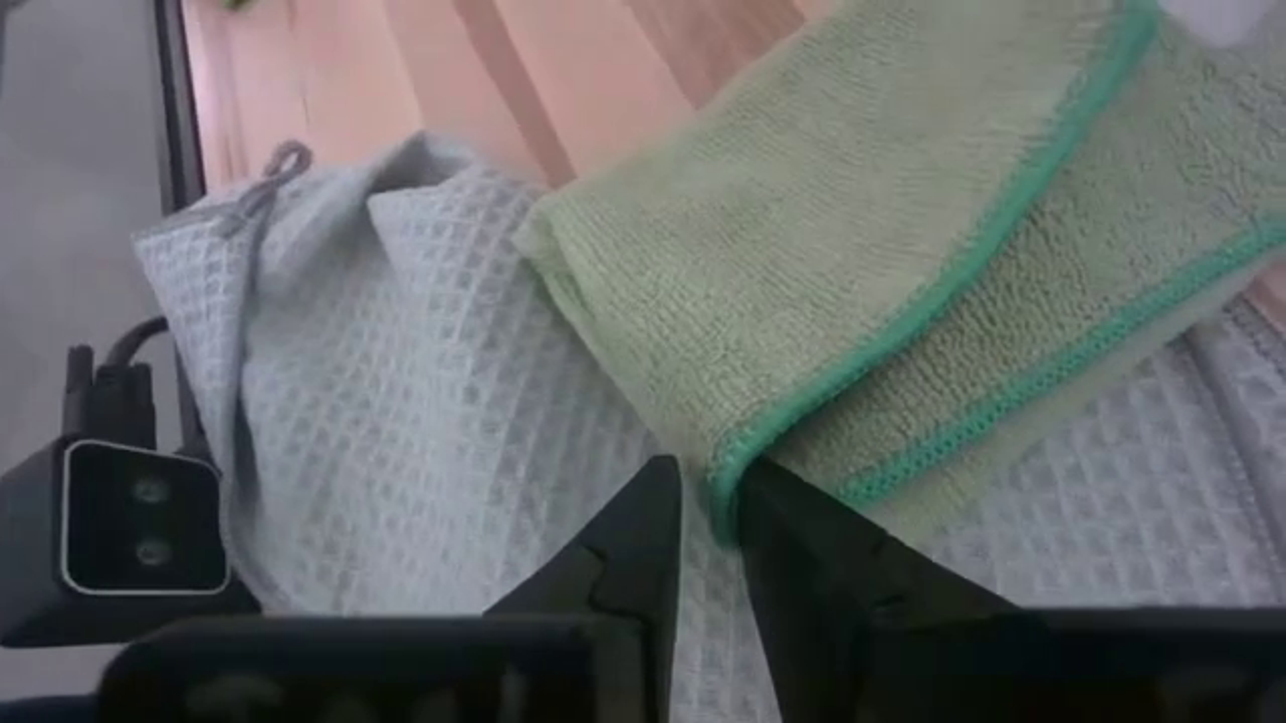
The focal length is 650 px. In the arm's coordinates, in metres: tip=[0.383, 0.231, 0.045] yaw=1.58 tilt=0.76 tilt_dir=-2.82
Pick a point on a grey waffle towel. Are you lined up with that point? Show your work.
Grey waffle towel: at (382, 402)
Spot straight below the gripper: (713, 480)
Error right in the picture ~ -0.114 m
Error up in the picture ~ 0.039 m
Picture right, in the arm's axes = (cos(yaw), sin(yaw)) = (cos(1.58), sin(1.58)) = (-0.009, 1.000)
Picture up, in the arm's axes = (-sin(yaw), cos(yaw)) = (-1.000, -0.009)
Move = error right * picture right + error up * picture up = -0.114 * (-0.009, 1.000) + 0.039 * (-1.000, -0.009) = (-0.038, -0.114) m
Goal = tip + move = (0.383, 0.231) + (-0.038, -0.114) = (0.345, 0.117) m
Distance to move = sqrt((-0.038)**2 + (-0.114)**2) = 0.120 m
Lined up (within 0.02 m)? 0.120 >= 0.02, so no
